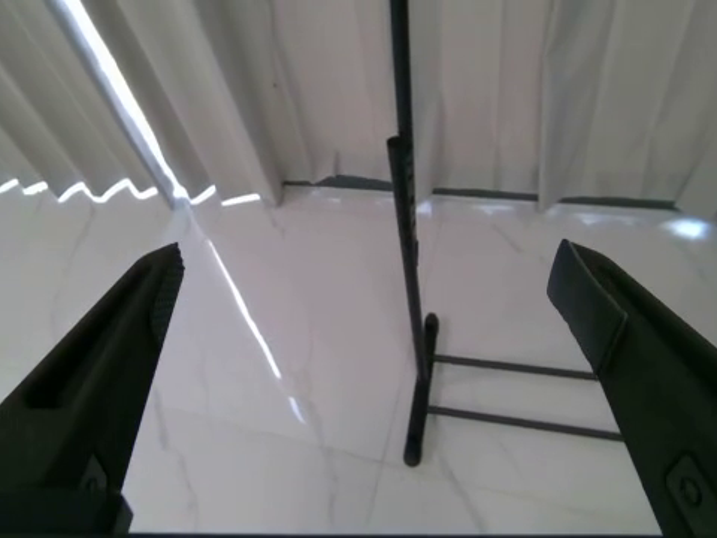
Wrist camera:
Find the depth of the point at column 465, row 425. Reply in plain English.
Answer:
In this image, the depth of the point at column 465, row 425 is roughly 3.8 ft.
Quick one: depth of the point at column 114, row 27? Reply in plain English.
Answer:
The distance between the lens and the point at column 114, row 27 is 4.3 ft.
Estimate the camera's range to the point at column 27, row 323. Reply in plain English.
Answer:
The camera sees the point at column 27, row 323 at a depth of 5.0 ft.
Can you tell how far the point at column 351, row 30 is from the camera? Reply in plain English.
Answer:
From where the picture was taken, the point at column 351, row 30 is about 4.3 ft away.
